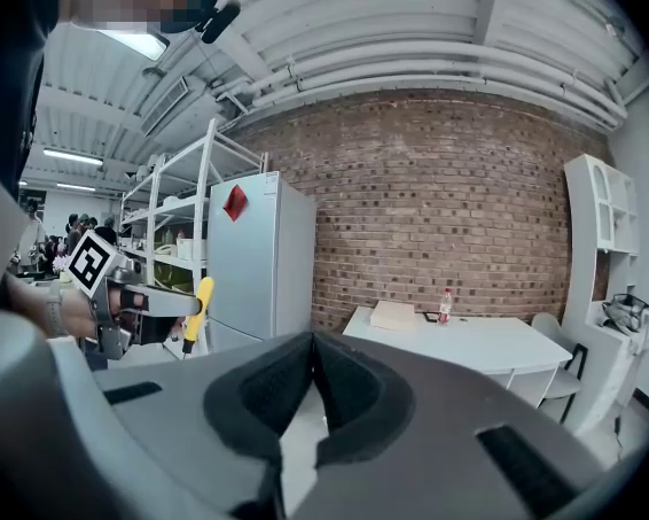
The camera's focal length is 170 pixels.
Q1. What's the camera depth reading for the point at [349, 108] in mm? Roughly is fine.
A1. 1178

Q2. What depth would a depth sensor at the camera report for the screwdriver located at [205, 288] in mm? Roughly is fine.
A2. 218

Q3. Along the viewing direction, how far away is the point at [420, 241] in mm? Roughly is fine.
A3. 1111

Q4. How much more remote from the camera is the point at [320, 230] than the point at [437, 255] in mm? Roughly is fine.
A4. 266

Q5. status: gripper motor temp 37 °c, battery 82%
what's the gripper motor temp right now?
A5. 37 °c

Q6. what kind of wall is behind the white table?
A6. a brick wall

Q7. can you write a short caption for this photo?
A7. a gripper's view of a workshop-like room with a fridge, metal shelving and a white table.

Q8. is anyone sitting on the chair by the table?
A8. no, the chair is empty.

